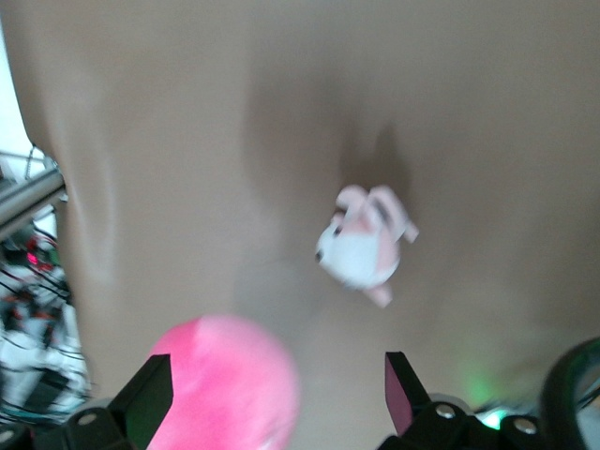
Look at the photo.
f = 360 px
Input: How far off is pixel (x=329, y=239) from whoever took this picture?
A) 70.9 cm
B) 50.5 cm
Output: B
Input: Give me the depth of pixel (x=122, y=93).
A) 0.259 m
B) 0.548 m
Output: B
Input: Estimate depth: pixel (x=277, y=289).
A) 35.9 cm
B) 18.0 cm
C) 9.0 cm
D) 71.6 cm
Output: D
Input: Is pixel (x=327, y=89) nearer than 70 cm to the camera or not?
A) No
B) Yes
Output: B
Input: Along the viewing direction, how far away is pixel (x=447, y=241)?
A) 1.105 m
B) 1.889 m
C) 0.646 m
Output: C
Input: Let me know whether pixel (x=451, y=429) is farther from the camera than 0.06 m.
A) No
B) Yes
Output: B
